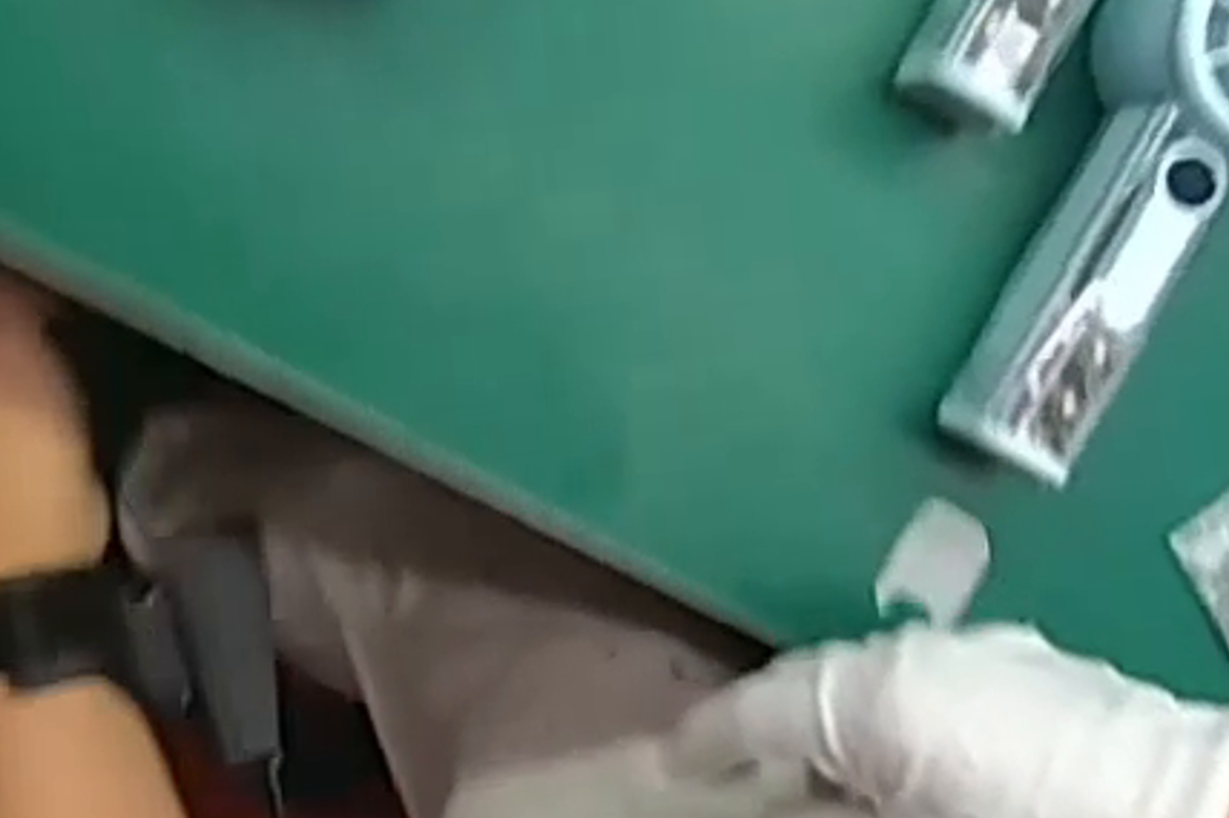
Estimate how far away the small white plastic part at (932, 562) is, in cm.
47.4
